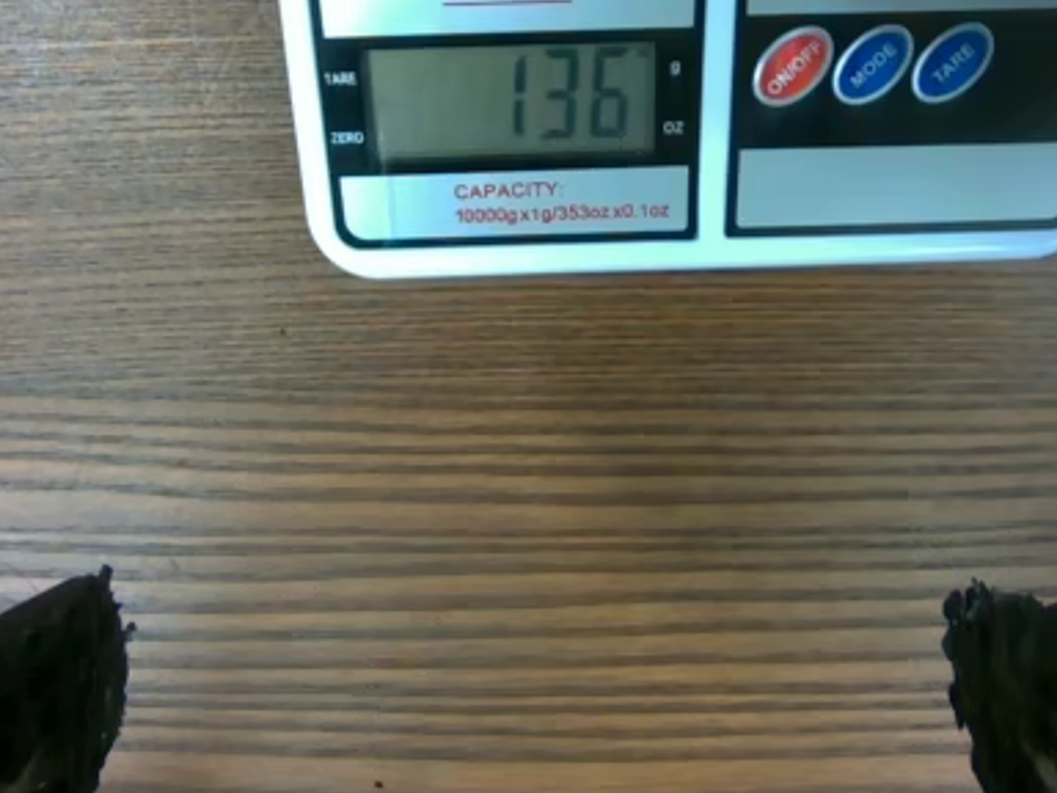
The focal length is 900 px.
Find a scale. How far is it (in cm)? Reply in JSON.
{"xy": [686, 42], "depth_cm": 15.6}
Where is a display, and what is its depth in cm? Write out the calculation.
Pixel: (521, 100)
Edge pixels: (374, 107), (654, 96)
Apparent size = √((654 - 374)² + (107 - 96)²) = 280 px
Real size ≈ 5.0 cm
Distance from the camera = focal length · real size / apparent size = 900 · 5.0 / 280 = 16.1 cm
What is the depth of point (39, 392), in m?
0.194
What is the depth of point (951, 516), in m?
0.205
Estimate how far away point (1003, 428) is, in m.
0.199
